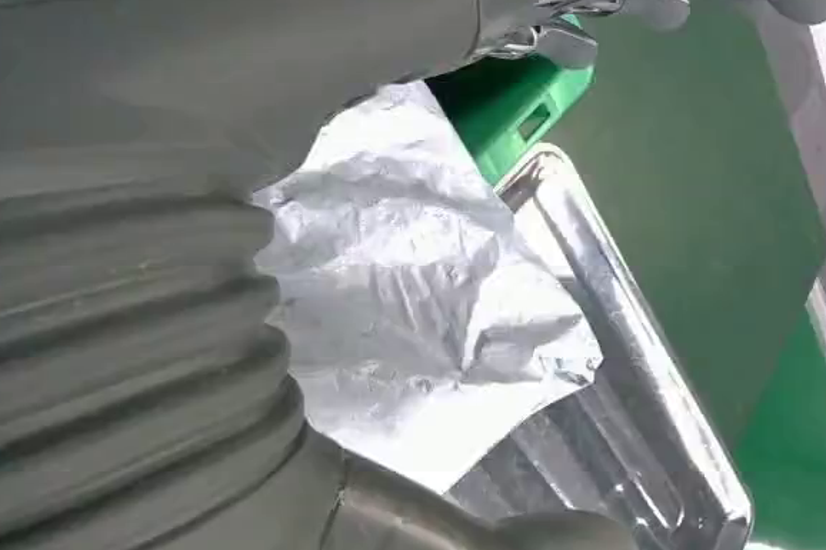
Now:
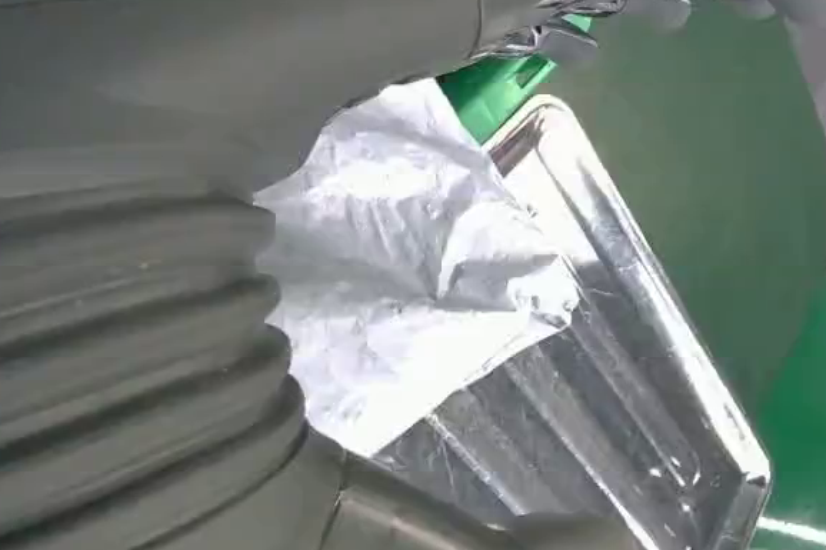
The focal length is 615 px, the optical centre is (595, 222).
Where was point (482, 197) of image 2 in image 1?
[506, 260]
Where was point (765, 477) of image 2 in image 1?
[746, 518]
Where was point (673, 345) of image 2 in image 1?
[660, 387]
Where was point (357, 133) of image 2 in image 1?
[381, 199]
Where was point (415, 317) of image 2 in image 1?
[441, 390]
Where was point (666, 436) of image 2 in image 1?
[651, 478]
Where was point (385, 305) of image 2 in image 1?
[413, 383]
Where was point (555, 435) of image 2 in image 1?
[547, 478]
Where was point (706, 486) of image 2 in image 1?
[689, 527]
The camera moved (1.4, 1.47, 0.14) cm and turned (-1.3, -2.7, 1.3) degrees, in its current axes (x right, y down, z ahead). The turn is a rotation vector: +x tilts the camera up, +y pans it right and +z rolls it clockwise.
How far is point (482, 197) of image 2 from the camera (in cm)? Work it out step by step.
Match in image 1: (506, 260)
Lens distortion: small
Corrected for the turn = (506, 260) rotated by (1.3, 2.7, -1.3) degrees = (536, 248)
Disparity in x = 536 - 482 = 54 px
Pixels from centre = 536 - 595 = -59 px
Depth = (focal length * move right - pixels from centre * move ahead) / disparity = (615 * 1.4 - (-59) * 0.14) / 54 = (861 - (-8.26)) / 54 = 869.26 / 54 = 16.1 cm
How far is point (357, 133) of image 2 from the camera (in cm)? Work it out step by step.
Match in image 1: (381, 199)
Lens distortion: small
Corrected for the turn = (381, 199) rotated by (1.3, 2.7, -1.3) degrees = (412, 190)
Disparity in y = 190 - 133 = 57 px
Pixels from centre = 190 - 222 = -32 px
Depth = (focal length * move down - pixels from centre * move ahead) / disparity = (615 * 1.47 - (-32) * 0.14) / 57 = (904.05 - (-4.48)) / 57 = 908.53 / 57 = 15.9 cm
